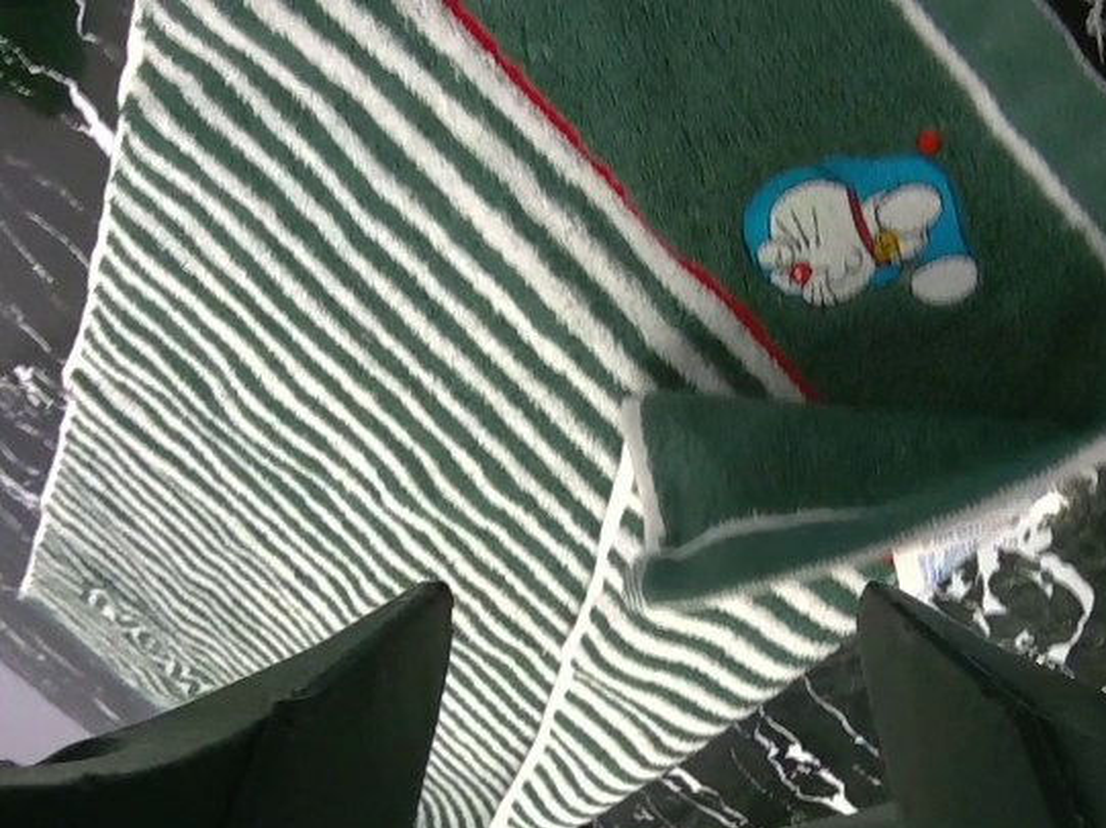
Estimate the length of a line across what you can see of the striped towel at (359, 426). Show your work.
True size: about 28.8 cm
Edges: (113, 162), (673, 764)
Apparent size = sqrt((673 - 113)^2 + (764 - 162)^2) = 822 px
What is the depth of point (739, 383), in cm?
21.2
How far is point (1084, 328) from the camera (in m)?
0.17
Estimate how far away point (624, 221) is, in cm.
19.9
